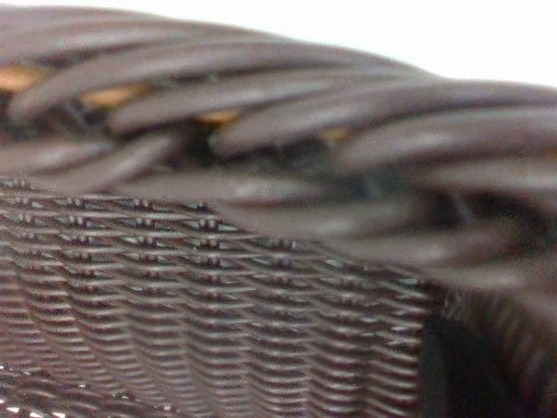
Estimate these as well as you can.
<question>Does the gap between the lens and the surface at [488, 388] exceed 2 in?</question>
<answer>Yep</answer>
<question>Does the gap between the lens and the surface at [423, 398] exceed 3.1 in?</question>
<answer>Yep</answer>
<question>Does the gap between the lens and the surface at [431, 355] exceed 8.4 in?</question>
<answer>Nope</answer>
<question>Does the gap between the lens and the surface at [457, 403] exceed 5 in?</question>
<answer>Nope</answer>
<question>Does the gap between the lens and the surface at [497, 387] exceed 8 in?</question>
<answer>Nope</answer>
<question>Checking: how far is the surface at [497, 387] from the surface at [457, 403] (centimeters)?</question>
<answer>1.0</answer>
